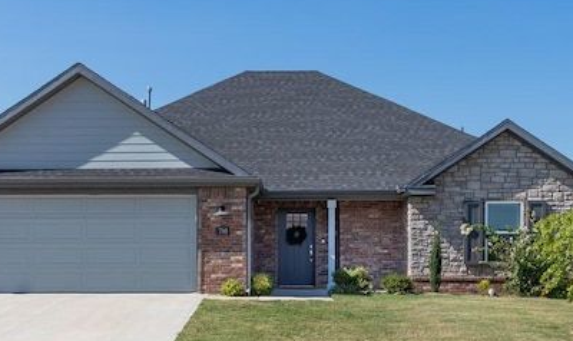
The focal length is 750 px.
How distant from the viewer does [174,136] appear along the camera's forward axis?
59.5ft

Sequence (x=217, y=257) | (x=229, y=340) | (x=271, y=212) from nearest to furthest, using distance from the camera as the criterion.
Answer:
1. (x=229, y=340)
2. (x=217, y=257)
3. (x=271, y=212)

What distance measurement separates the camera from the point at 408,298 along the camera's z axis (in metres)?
18.0

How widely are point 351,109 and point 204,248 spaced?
30.0 feet

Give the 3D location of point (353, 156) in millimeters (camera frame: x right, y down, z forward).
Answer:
(1966, -401, 22052)

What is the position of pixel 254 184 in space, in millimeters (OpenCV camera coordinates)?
(-758, 320, 17540)

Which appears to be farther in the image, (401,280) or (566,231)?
(401,280)

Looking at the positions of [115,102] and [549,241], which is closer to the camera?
[549,241]

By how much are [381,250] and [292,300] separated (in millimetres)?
4324

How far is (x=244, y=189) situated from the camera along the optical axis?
1785cm

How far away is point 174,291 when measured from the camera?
57.6 feet

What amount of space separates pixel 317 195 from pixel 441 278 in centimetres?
397

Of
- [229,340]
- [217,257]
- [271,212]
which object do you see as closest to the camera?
[229,340]

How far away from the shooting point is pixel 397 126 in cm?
2398

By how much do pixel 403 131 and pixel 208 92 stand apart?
22.6 ft

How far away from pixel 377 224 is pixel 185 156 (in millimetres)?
5887

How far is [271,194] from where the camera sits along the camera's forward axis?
65.8 ft

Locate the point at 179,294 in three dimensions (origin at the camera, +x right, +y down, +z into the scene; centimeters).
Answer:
(-250, 291, 1744)

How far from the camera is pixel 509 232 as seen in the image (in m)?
19.9

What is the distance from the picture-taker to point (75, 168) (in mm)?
18115

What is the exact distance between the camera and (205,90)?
2591 centimetres

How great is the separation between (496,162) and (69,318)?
11.7m

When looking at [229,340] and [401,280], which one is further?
[401,280]
